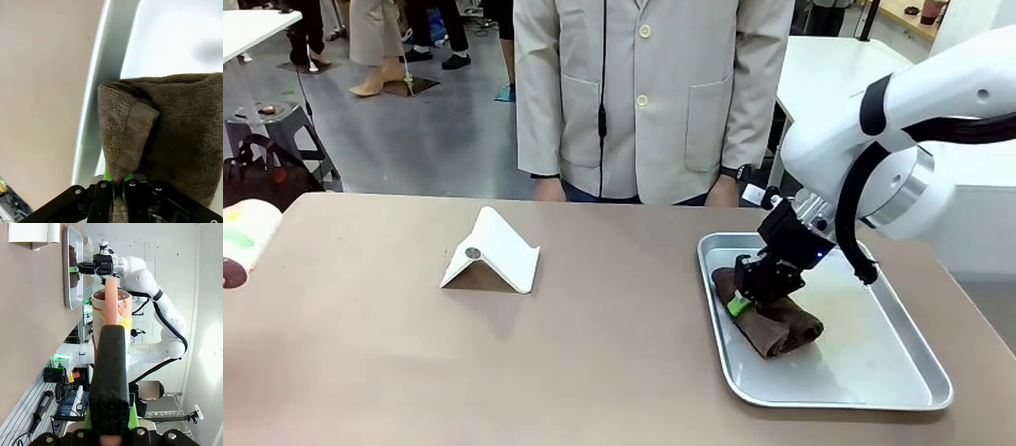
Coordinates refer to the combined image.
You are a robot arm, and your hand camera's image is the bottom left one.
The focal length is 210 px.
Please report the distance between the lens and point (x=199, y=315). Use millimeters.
3649
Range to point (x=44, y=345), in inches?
22.8
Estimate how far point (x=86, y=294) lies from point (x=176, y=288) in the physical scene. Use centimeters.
203.1
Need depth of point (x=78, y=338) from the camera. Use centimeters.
225.1
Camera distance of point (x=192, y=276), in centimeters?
368.5
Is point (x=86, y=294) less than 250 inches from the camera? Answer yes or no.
yes
